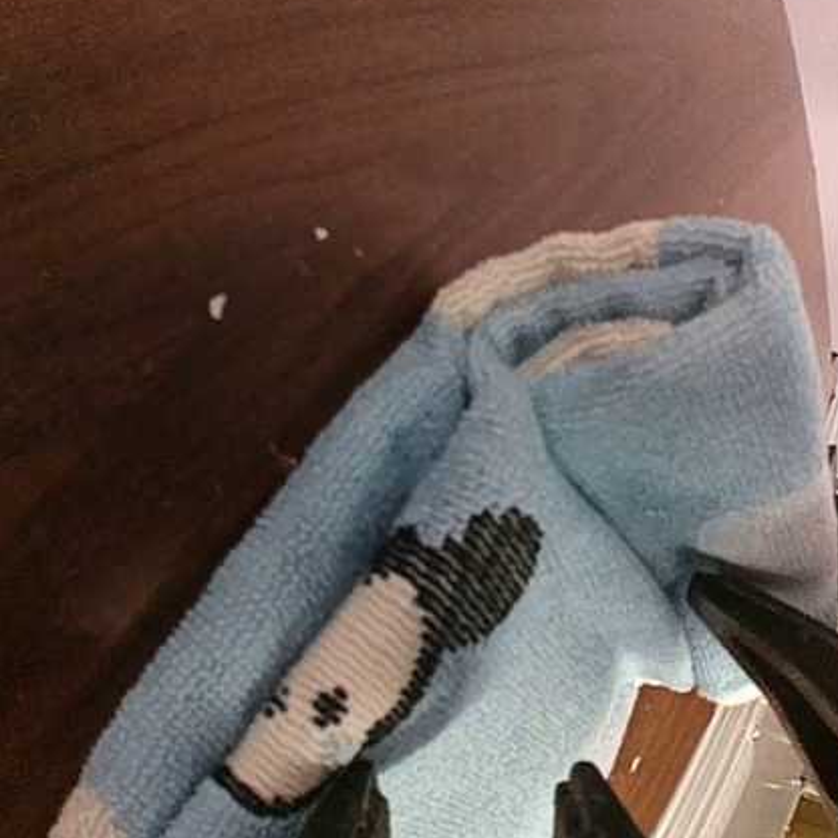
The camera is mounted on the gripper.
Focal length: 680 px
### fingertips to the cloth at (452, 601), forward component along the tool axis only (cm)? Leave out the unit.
1.2

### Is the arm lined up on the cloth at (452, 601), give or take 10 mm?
No

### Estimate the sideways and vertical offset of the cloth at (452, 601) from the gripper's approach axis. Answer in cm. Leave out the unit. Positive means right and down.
-0.3, -2.8

